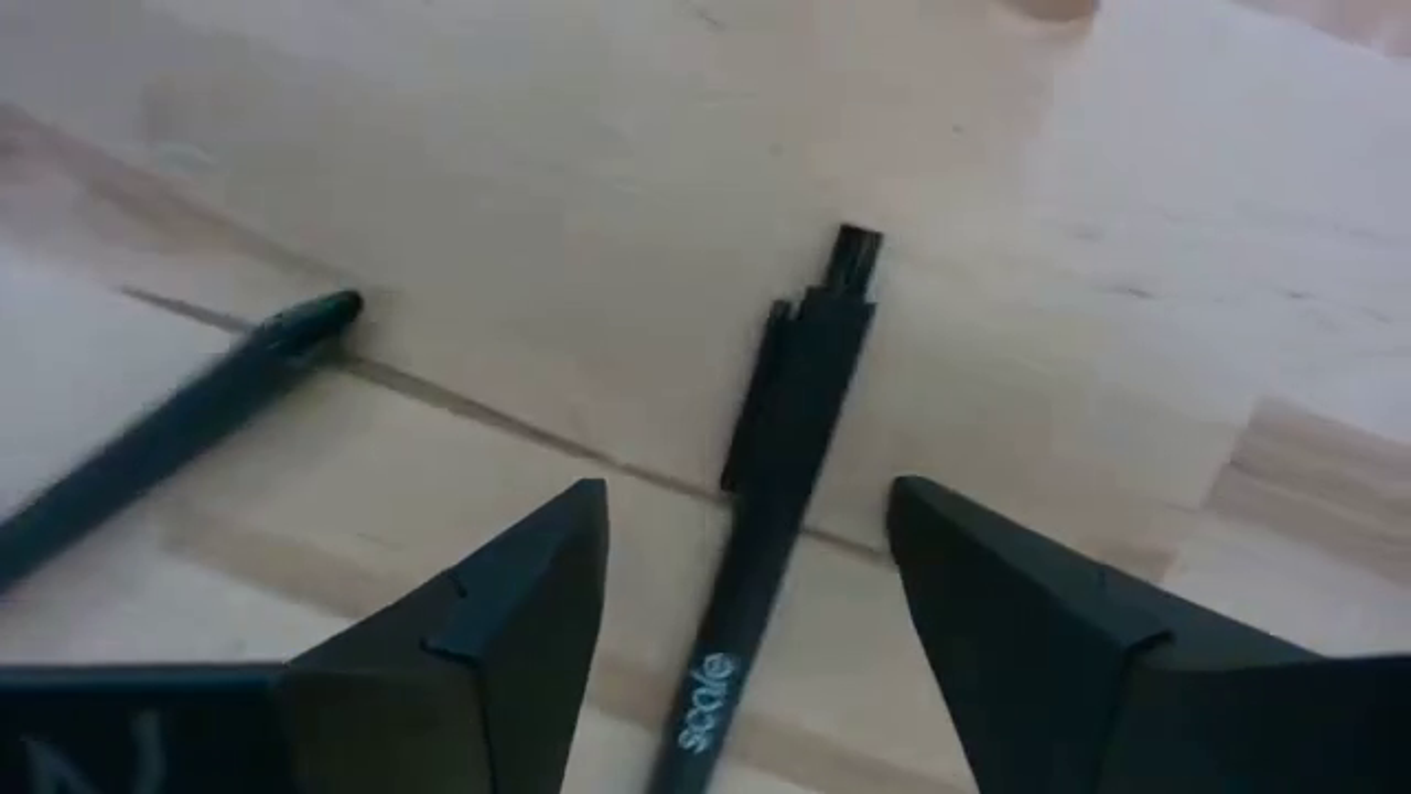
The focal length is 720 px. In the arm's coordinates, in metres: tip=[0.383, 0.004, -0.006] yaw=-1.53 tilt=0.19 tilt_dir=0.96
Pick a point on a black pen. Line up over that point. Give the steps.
Black pen: pixel (772, 473)
Where the gripper would land: (774, 517)
Offset right in the picture ≈ -0.001 m
Offset up in the picture ≈ 0.008 m
Picture right, in the arm's axes = (cos(yaw), sin(yaw)) = (cos(-1.53), sin(-1.53)) = (0.041, -0.999)
Picture up, in the arm's axes = (-sin(yaw), cos(yaw)) = (0.999, 0.041)
Move = offset right × picture right + offset up × picture up = -0.001 × (0.041, -0.999) + 0.008 × (0.999, 0.041) = (0.008, 0.001) m
New position = tip + move = (0.383, 0.004) + (0.008, 0.001) = (0.391, 0.005) m
Distance to move = √(0.008² + 0.001²) = 0.008 m
Lined up to begin with (within 0.02 m)? 0.008 < 0.02, so yes
